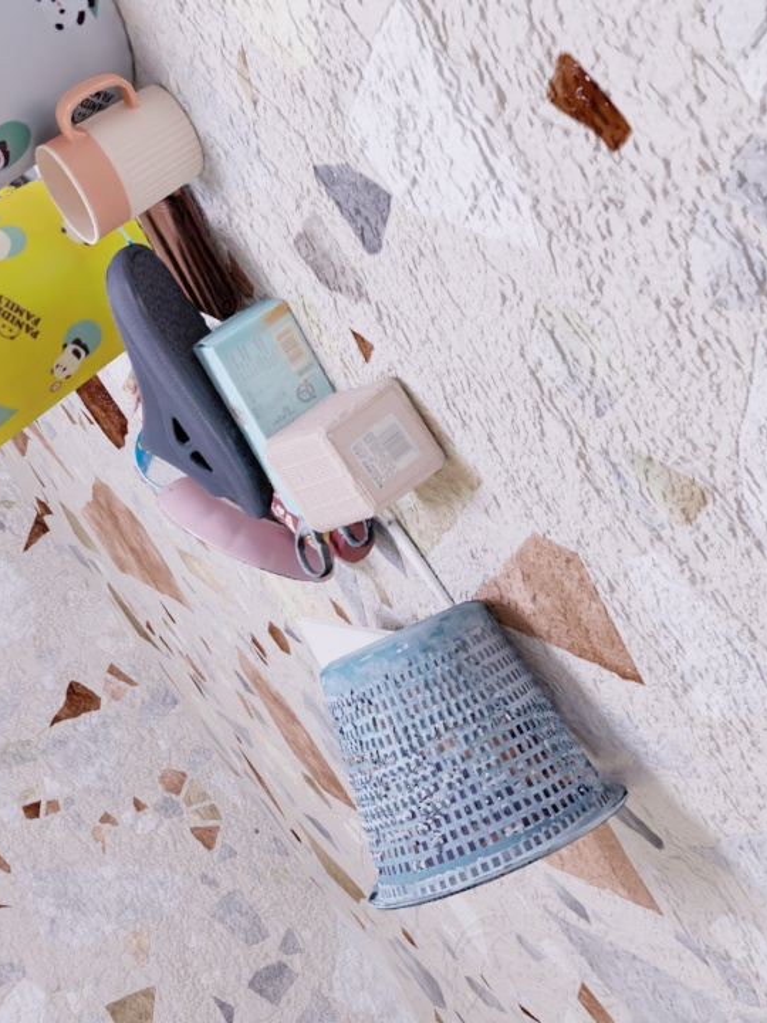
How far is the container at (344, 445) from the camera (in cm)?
99.6
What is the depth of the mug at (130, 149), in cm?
100.4
